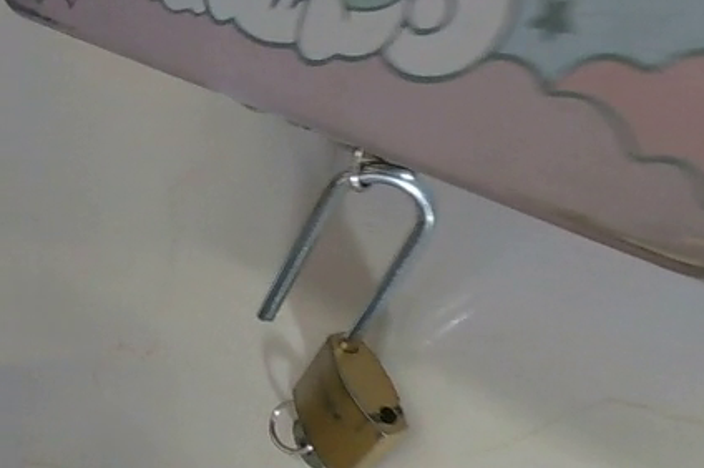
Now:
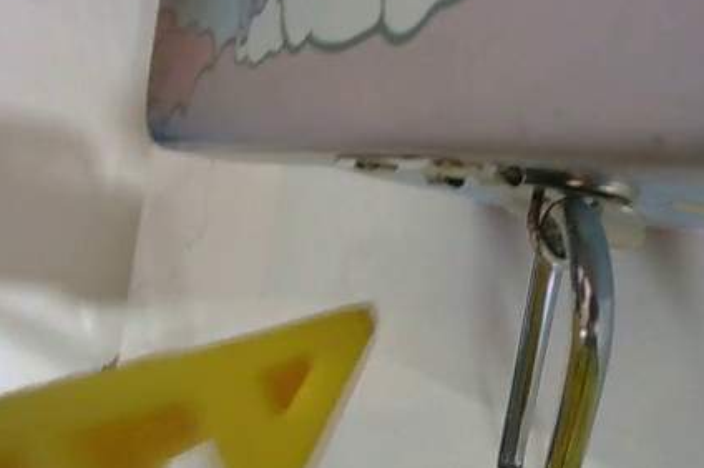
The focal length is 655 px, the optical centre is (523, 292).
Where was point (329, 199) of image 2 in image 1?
[178, 137]
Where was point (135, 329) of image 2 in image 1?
out of view
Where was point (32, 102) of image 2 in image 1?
out of view
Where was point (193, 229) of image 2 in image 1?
out of view
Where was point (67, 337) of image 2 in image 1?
out of view
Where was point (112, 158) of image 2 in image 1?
out of view
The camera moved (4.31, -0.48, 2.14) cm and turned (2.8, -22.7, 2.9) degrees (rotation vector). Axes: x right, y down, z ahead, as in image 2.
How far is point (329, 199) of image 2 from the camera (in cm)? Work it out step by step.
Match in image 1: (178, 137)
Lens distortion: small
With the camera's turn undone = (178, 137) rotated by (-2.8, 22.7, -2.9) degrees = (461, 196)
Shift in x = 461 - 329 = 132 px
Pixels from centre = 461 - 523 = -62 px
Depth = (focal length * move right - pixels from centre * move ahead) / shift = (655 * 4.31 - (-62) * 2.14) / 132 = (2823.05 - (-132.68)) / 132 = 2955.73 / 132 = 22.4 cm
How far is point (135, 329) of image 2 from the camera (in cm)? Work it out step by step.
Match in image 1: out of view, so can't triangulate
Depth ≈ 48.0 cm
